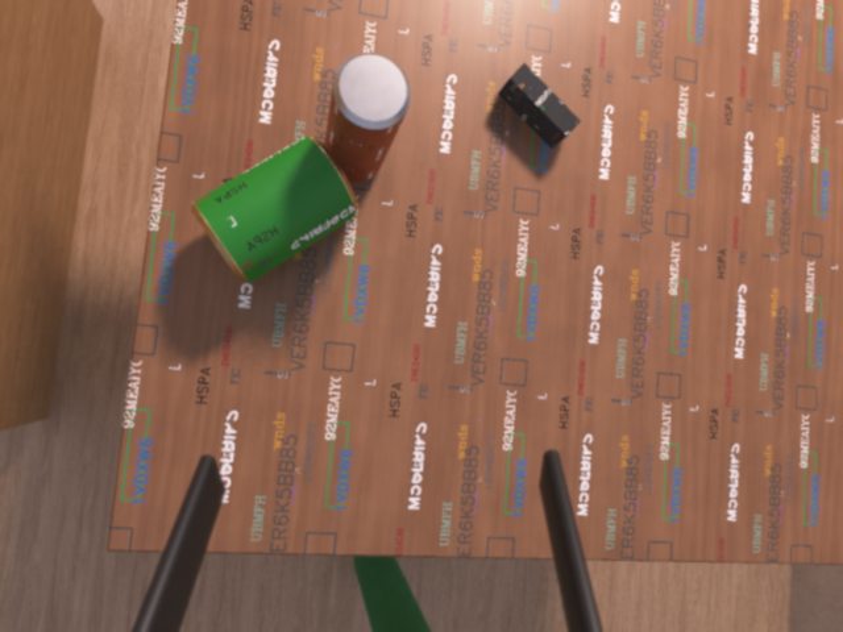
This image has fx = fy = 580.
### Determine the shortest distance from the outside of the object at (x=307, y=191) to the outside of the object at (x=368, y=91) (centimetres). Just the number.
0.7

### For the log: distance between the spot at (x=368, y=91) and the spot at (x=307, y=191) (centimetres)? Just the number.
8.9

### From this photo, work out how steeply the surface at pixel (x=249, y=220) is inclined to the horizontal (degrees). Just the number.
6

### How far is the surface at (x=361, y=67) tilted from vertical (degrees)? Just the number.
90

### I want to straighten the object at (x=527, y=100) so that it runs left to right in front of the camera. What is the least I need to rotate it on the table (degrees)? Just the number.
42

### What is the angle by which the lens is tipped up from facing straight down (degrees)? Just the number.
13

